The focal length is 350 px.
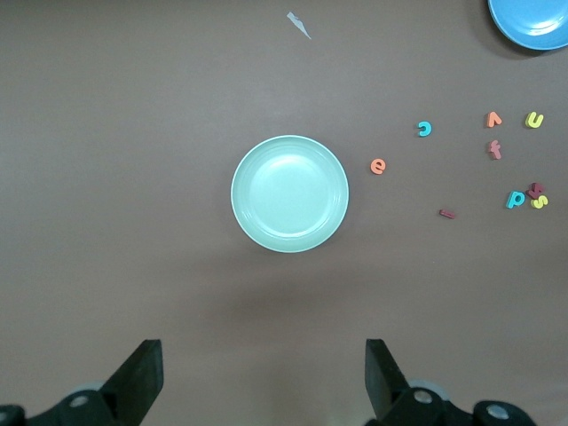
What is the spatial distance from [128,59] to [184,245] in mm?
326

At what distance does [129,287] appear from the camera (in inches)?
24.44

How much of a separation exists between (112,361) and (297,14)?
27.59 inches

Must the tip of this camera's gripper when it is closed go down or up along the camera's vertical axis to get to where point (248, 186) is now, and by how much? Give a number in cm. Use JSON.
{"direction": "up", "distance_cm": 11.4}

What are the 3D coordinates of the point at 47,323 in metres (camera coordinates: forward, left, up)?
(0.627, 0.441, -0.196)

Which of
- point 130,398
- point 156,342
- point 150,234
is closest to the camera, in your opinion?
point 130,398

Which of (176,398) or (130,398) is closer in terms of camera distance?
(130,398)

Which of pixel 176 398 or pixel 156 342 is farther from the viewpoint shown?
pixel 176 398

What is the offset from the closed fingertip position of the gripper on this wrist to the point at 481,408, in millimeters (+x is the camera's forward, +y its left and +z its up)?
(-66, -66, 7)

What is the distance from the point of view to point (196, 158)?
591 millimetres

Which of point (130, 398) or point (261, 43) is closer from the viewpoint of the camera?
point (130, 398)

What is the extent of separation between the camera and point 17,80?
1.857ft

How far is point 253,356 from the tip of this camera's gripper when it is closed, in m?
0.52

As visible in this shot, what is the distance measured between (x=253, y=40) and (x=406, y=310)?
21.55 inches

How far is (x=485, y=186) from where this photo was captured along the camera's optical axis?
1.997 feet

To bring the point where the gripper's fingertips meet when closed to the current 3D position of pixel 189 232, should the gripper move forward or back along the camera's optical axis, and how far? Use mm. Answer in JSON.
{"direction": "forward", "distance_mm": 445}

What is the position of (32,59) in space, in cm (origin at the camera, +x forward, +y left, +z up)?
(56.2, 41.9, 25.9)

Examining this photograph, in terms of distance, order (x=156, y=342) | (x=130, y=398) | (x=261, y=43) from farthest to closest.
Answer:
1. (x=261, y=43)
2. (x=156, y=342)
3. (x=130, y=398)

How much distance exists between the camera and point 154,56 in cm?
56.6

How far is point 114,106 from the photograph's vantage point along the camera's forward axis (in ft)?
1.89

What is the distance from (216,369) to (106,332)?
0.22 m

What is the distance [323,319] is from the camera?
2.091ft

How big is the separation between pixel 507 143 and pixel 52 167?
79.1 centimetres

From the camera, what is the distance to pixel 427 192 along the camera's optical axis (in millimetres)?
608

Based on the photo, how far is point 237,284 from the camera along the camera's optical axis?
624 mm

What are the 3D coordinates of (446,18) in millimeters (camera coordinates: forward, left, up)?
(566, -266, 330)

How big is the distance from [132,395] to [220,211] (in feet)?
1.62
